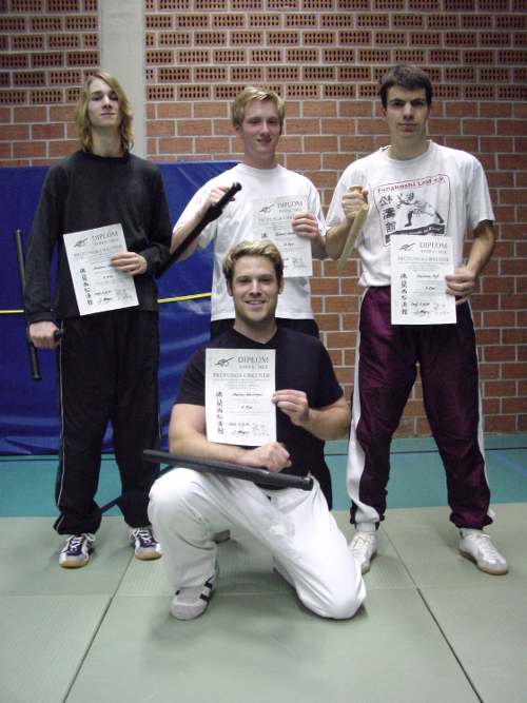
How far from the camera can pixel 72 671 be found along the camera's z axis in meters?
1.91

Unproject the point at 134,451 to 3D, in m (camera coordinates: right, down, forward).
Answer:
(-0.55, 0.42, 2.78)

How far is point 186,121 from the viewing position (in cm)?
482

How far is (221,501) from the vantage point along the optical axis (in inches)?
87.1

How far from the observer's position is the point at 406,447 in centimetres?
468

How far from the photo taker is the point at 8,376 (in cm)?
449

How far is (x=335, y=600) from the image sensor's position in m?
2.15

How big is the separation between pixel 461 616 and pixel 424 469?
1.95 metres

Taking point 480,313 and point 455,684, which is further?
point 480,313

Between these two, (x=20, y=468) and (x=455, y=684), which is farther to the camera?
(x=20, y=468)

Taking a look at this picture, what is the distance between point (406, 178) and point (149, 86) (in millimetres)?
2900

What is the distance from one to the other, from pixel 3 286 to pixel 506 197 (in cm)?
369

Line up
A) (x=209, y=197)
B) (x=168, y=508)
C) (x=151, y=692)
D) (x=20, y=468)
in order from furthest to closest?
(x=20, y=468)
(x=209, y=197)
(x=168, y=508)
(x=151, y=692)

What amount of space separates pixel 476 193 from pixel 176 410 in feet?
4.87

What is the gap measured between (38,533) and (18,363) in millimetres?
1714

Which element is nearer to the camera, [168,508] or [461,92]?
[168,508]

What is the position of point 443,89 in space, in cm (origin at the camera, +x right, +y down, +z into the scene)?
(134, -195, 487)

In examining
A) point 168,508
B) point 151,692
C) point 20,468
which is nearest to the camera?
point 151,692

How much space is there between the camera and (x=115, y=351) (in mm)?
2703

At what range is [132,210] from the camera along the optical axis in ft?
8.89

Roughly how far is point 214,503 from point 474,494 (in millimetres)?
1121

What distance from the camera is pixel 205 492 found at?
86.2 inches

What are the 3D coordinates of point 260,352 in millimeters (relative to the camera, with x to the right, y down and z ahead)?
(-9, 4, 2260)
